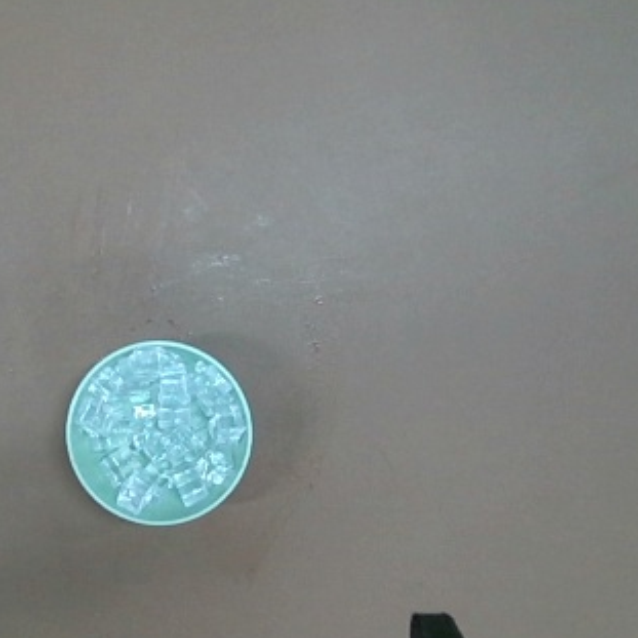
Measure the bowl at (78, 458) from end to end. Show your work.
True size ≈ 13.5 cm
Endpoints: (66, 433), (253, 433)
Size in the image = 253 − 66 = 187 px
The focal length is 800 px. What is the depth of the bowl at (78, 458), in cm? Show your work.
Depth = focal length × true size ÷ size in the image = 800 × 13.5 ÷ 187 = 57.8 cm
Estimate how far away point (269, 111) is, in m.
0.61
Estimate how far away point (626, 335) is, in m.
0.62
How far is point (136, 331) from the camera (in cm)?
62.2
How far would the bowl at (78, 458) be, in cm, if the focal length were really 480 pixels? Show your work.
Depth = focal length × true size ÷ size in the image = 480 × 13.5 ÷ 187 = 34.7 cm
